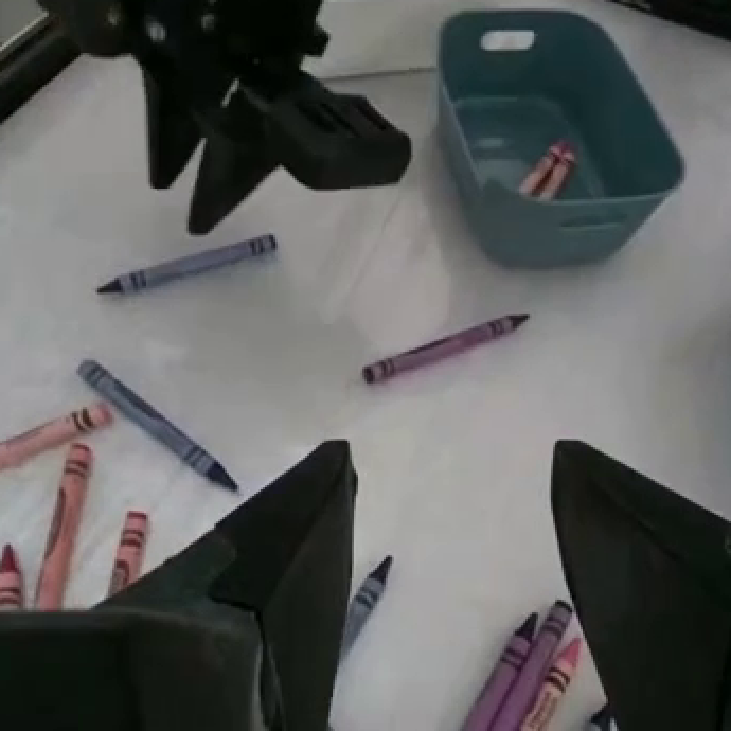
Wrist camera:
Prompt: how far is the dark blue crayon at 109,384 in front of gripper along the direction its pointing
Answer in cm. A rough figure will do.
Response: Roughly 18 centimetres.

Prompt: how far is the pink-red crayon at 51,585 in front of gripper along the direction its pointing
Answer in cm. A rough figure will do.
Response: Roughly 11 centimetres.

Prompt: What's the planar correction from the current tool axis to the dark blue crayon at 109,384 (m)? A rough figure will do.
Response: Move 0.13 metres to the left and 0.06 metres down.

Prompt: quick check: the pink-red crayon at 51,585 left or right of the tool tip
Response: Easy: left.

